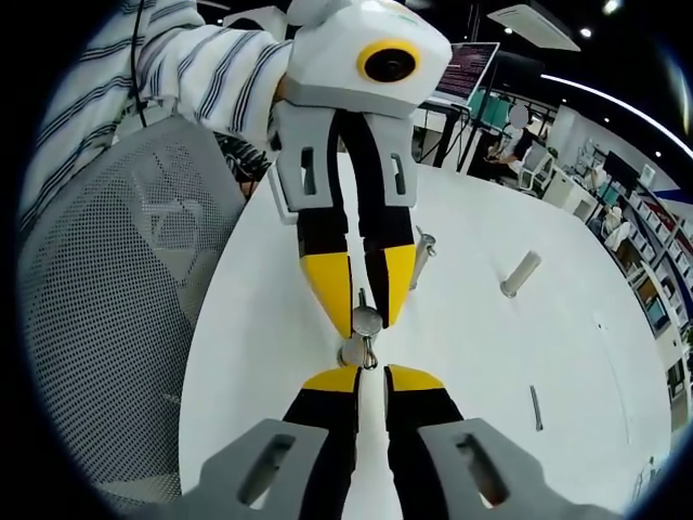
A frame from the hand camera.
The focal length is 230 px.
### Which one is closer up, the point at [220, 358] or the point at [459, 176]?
point at [220, 358]

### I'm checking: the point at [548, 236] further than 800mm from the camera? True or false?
false

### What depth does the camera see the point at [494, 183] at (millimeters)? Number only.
554

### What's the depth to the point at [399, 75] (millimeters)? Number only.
76

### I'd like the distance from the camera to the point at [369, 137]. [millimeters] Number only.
118

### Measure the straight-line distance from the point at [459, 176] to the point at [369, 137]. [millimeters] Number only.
495

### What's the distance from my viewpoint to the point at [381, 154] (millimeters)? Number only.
119

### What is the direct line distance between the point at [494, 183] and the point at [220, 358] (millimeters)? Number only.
711

